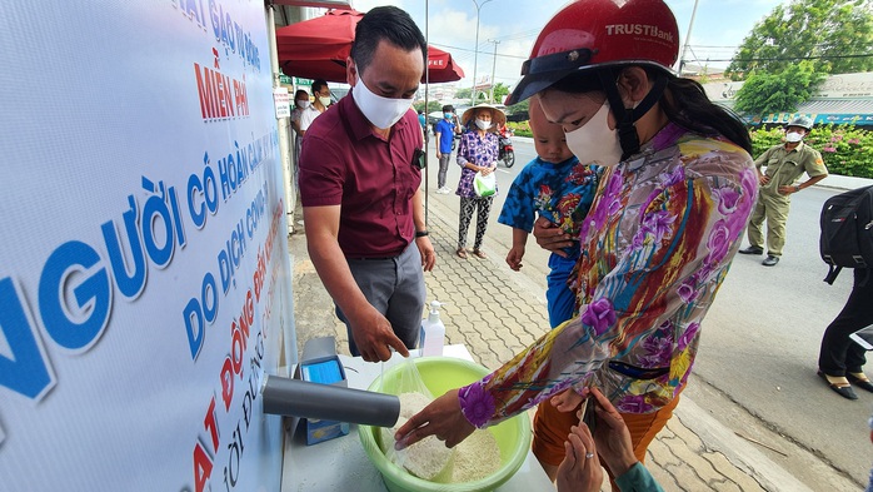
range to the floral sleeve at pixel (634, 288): 0.70 m
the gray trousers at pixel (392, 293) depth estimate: 1.36 m
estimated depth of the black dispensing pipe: 0.75 m
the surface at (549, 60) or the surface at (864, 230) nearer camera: The surface at (549, 60)
